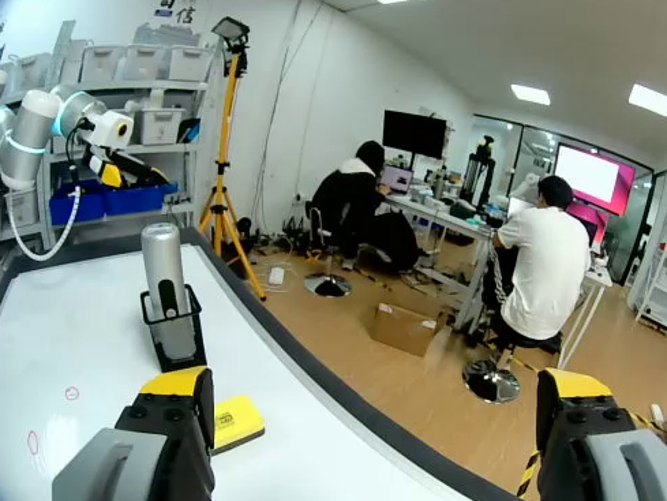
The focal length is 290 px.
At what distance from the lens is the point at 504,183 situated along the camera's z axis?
4954mm

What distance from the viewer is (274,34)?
7.302 feet

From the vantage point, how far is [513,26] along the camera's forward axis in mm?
1838

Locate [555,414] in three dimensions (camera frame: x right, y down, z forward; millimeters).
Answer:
(61, 48, 54)

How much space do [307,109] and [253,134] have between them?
0.68 metres

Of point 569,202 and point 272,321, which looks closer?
point 272,321

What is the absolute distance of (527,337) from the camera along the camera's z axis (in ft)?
3.57

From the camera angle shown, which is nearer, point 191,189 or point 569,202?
point 569,202

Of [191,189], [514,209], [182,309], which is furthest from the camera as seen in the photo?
[191,189]

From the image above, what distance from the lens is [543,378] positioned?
0.07m

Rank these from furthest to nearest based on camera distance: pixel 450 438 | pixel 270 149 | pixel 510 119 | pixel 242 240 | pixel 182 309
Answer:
pixel 510 119 > pixel 270 149 > pixel 242 240 > pixel 450 438 > pixel 182 309

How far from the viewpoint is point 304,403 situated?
13.14 inches

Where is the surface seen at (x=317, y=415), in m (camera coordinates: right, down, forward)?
(-0.027, 0.205, 0.318)

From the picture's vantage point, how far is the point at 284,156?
287.8 centimetres

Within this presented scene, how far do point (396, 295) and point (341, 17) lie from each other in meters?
3.12

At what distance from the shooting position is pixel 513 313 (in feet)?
3.52

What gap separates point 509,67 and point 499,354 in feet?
12.22

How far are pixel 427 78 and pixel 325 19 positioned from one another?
2.10 meters

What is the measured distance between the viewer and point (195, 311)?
12.78 inches

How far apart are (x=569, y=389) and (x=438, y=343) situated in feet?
6.06

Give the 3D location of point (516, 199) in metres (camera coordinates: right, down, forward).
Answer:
(1.256, -0.357, 1.684)

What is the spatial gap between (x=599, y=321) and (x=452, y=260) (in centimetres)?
197.9

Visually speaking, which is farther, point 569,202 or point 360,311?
point 360,311
